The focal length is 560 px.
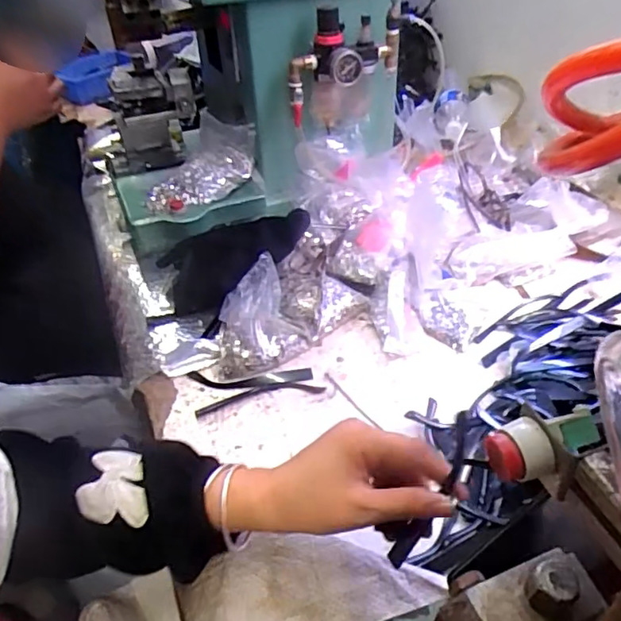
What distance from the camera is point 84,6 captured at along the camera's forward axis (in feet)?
4.176

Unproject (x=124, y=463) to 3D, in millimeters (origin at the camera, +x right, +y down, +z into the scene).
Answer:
(-140, 115, 424)

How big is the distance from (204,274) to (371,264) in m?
0.228

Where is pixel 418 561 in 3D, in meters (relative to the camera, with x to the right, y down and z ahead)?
(0.093, 0.216, 0.486)

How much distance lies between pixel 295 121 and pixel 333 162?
0.100m

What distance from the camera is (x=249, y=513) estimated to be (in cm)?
39.8

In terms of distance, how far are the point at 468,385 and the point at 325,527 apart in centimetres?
33.5

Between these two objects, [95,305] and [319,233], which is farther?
[95,305]

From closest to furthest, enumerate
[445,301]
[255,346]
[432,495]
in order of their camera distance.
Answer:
[432,495], [255,346], [445,301]

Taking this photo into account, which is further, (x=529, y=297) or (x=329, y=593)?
(x=529, y=297)

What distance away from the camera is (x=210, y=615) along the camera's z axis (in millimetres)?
441

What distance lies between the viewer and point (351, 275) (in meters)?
0.775

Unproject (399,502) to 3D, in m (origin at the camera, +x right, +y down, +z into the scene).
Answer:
(0.060, 0.130, 0.381)

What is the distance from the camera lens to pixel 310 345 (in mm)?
697

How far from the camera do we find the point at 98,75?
1.204 m

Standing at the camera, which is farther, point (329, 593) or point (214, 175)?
point (214, 175)

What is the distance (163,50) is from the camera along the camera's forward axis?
4.624 ft

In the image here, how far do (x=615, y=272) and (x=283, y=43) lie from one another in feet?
1.823

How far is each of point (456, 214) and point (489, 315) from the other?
0.694 feet

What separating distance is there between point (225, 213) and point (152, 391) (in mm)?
295

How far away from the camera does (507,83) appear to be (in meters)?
1.263

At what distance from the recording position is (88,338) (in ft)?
3.133

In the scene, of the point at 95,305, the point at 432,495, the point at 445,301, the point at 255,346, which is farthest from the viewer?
the point at 95,305
